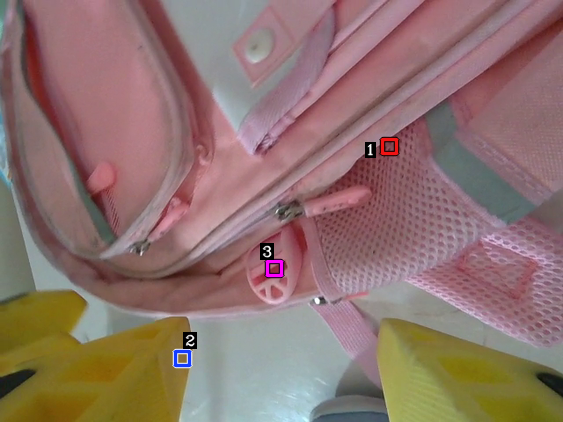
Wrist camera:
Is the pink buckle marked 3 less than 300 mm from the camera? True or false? true
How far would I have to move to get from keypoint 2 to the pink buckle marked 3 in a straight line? 90 mm
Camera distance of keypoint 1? 140 mm
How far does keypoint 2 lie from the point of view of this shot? 89 mm
